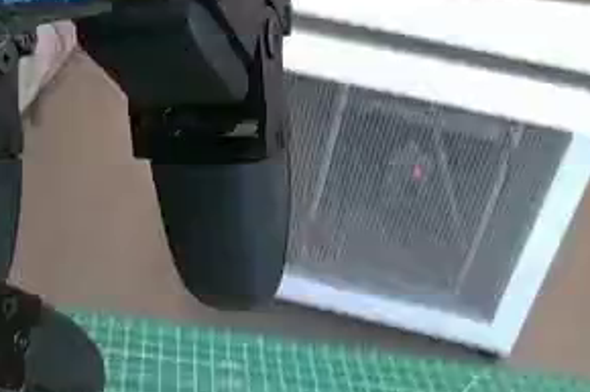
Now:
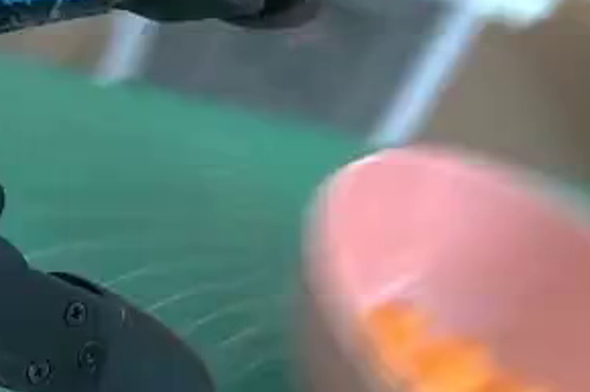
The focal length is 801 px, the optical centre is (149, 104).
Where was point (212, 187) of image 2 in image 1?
out of view
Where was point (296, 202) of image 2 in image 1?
out of view
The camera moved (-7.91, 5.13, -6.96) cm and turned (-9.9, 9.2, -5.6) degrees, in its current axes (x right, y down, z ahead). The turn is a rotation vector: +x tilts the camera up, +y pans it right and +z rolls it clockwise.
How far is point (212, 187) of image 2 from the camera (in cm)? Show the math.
Match in image 1: out of view, so can't triangulate
Estimated depth ~ 46.3 cm
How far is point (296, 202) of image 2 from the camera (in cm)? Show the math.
Match in image 1: out of view, so can't triangulate
Estimated depth ~ 47.7 cm
